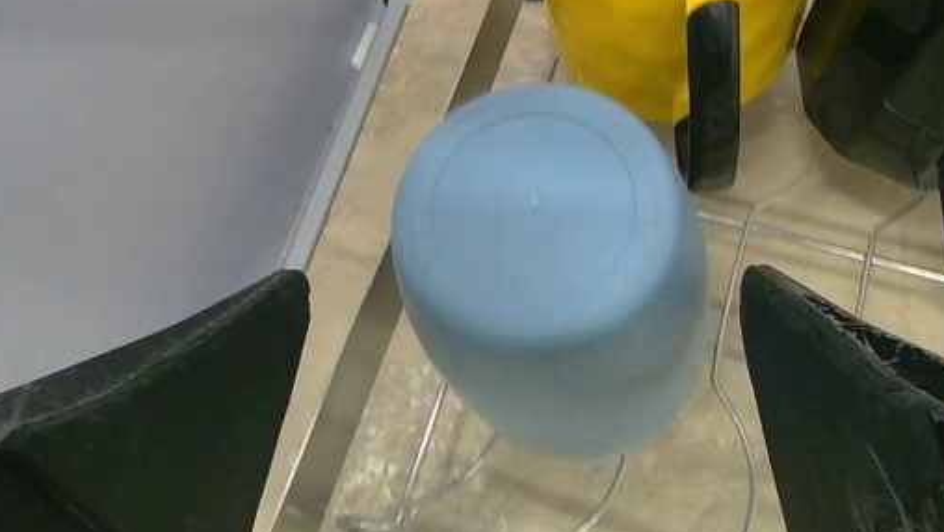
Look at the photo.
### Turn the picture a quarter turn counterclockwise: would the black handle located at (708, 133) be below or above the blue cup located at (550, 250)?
Above.

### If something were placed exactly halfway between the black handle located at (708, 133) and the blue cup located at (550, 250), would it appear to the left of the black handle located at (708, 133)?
Yes.

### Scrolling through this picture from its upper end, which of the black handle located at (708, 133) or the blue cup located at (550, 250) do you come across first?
The black handle.

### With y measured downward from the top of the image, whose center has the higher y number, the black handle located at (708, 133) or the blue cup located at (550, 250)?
The blue cup.

